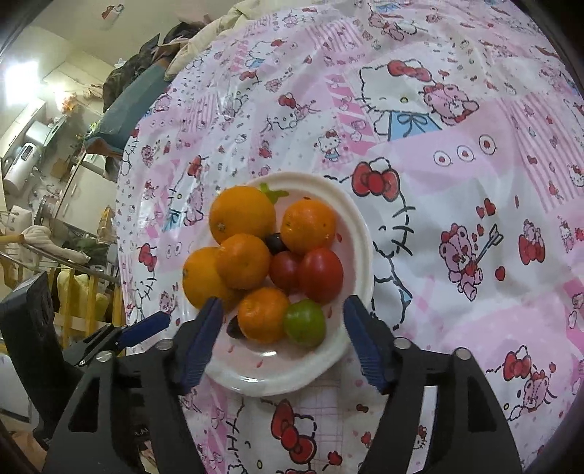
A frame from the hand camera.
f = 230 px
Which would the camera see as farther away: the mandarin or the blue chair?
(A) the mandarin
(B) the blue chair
(B)

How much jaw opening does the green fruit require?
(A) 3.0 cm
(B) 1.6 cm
(A)

